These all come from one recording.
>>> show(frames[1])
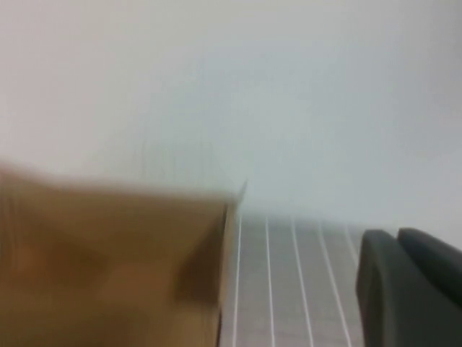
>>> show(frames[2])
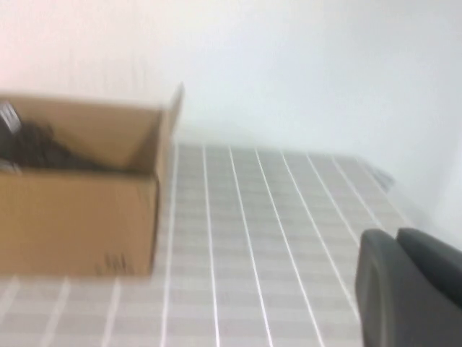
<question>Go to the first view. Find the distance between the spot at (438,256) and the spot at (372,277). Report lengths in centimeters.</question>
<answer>Approx. 1.6 centimeters.</answer>
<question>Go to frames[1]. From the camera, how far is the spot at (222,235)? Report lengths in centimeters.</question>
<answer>Approx. 62.1 centimeters.</answer>
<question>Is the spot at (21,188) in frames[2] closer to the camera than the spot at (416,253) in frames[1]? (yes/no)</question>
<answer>No.</answer>
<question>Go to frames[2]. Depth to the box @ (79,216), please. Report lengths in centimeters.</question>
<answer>Approx. 40.2 centimeters.</answer>
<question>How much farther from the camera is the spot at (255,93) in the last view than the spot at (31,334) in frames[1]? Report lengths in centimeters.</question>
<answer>22.1 centimeters.</answer>
